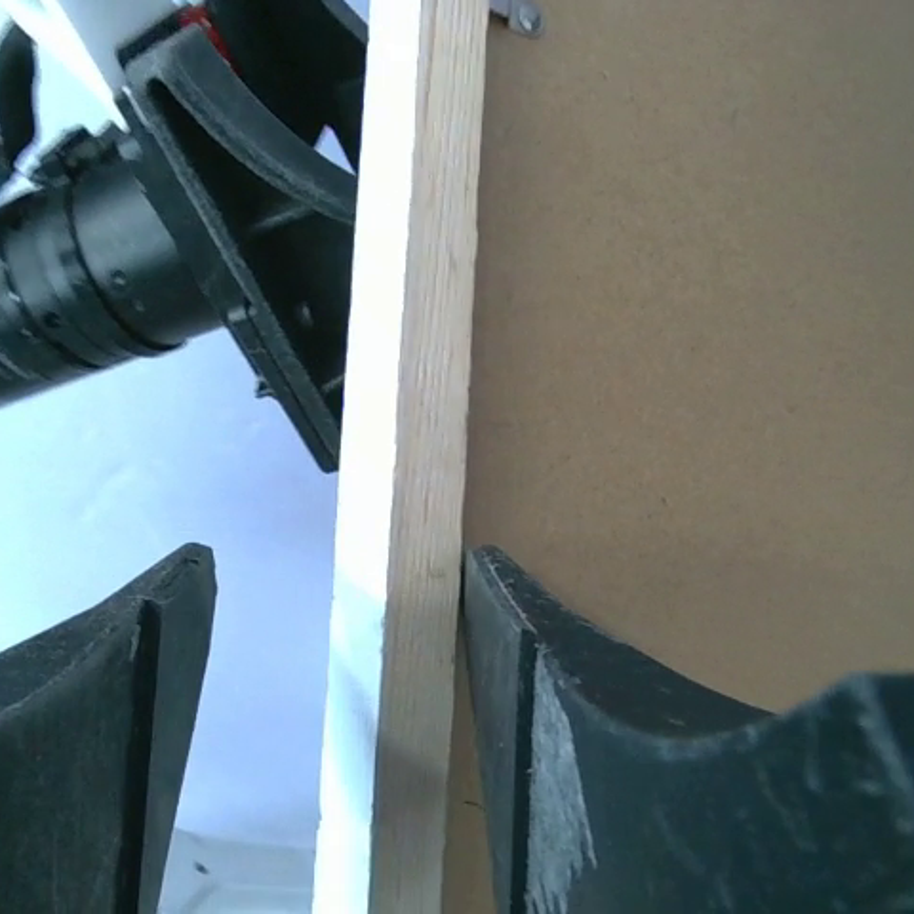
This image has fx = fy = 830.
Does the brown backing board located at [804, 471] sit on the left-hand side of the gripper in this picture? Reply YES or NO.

NO.

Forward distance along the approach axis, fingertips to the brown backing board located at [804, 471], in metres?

0.03m.

